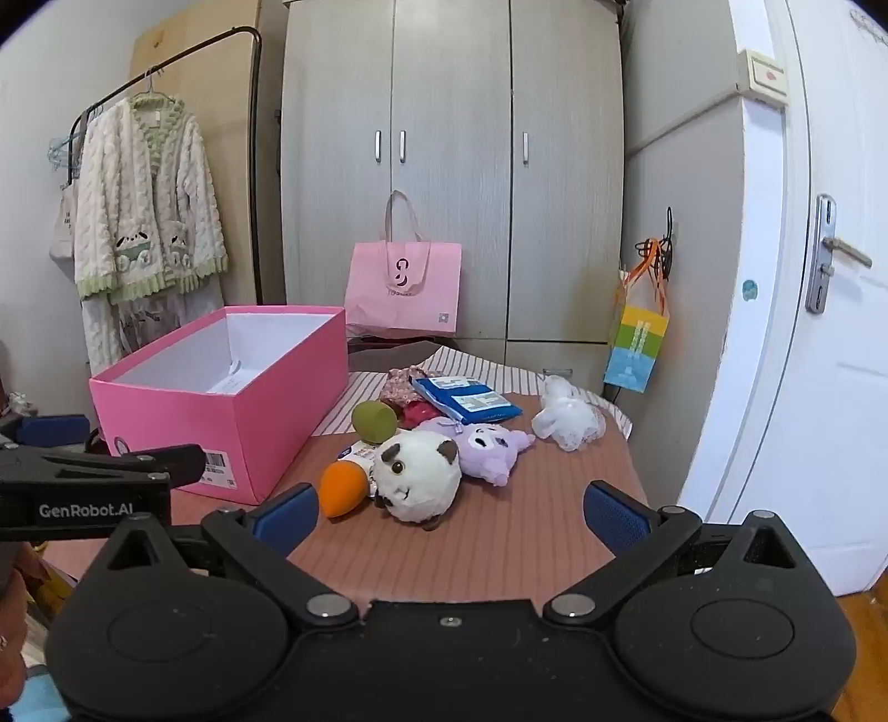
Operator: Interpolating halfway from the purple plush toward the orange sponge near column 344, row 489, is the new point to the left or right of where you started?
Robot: left
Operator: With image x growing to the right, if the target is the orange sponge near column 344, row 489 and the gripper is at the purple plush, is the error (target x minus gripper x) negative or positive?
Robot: negative
